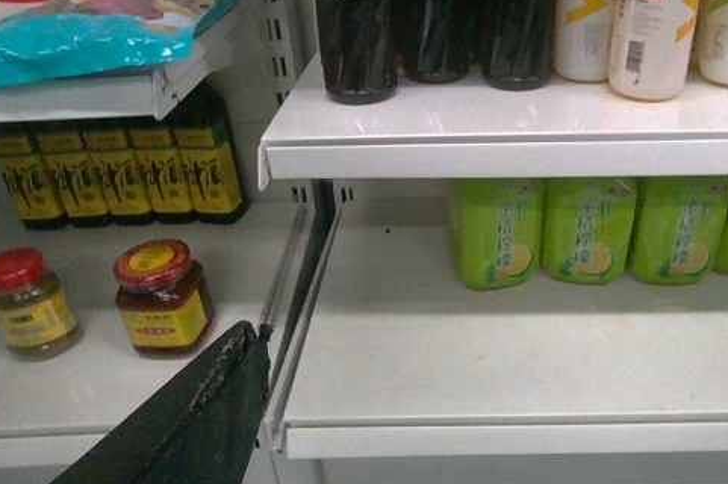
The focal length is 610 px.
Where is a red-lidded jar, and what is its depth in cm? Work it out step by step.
Pixel: (164, 301)
Edges: (147, 242), (178, 352)
Apparent size = √((178 − 147)² + (352 − 242)²) = 114 px
Actual size ≈ 11.9 cm
Distance = focal length × actual size ÷ apparent size = 610 × 11.9 ÷ 114 = 63.7 cm
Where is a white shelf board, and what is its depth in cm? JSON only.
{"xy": [420, 365], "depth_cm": 63.2}
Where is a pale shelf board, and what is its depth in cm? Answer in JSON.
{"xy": [150, 89], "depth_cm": 44.3}
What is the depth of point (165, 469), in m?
0.071
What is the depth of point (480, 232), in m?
0.674
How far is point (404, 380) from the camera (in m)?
0.616
